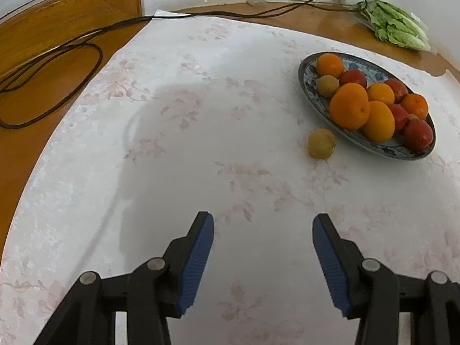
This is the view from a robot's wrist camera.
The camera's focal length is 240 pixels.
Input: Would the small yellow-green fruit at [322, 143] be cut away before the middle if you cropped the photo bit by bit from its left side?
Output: no
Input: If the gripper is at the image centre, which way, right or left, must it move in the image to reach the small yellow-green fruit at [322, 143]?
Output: right
